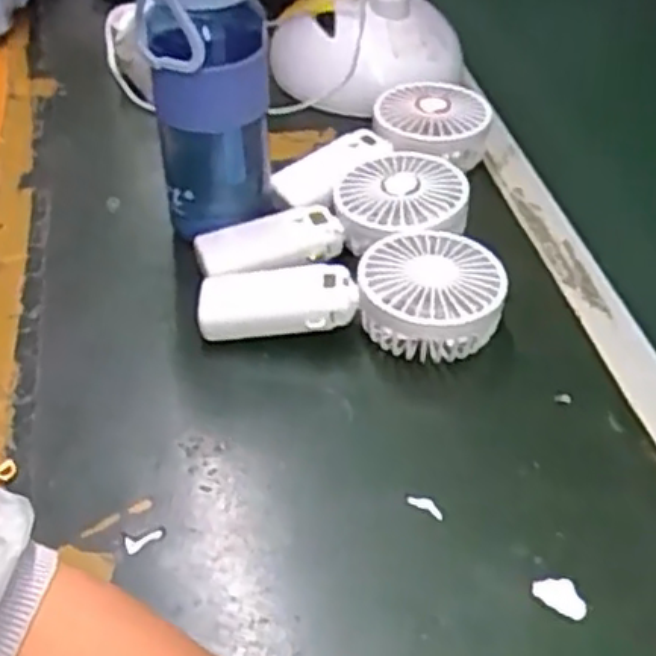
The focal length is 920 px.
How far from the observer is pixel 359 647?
425 millimetres

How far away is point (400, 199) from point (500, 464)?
19.8 cm

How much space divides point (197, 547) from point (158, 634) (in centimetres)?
8.4

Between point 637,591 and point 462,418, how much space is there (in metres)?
0.13

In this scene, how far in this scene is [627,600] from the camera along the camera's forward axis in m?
0.44

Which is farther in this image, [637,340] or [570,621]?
[637,340]

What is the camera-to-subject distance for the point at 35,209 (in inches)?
26.68

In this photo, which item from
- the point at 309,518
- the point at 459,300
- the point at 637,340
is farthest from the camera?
the point at 637,340

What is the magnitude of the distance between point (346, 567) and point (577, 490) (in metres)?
0.13

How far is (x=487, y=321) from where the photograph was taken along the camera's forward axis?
21.53 inches

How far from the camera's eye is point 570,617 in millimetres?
437

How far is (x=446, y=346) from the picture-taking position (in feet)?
1.82

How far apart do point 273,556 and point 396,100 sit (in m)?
0.38

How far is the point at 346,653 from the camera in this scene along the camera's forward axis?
0.42m

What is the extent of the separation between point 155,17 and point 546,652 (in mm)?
406

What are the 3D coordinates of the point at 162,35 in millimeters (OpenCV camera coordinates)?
(-98, -173, 539)

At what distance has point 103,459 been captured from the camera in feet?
1.62

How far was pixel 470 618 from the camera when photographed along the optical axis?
434 millimetres

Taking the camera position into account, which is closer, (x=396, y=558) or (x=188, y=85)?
(x=396, y=558)

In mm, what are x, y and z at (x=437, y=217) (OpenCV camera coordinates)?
(70, -71, 598)

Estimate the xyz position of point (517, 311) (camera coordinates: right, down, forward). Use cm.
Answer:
(12.5, -1.1, 61.4)

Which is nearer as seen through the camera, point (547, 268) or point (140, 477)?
point (140, 477)

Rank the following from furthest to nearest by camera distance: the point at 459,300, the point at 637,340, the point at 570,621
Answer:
the point at 637,340, the point at 459,300, the point at 570,621
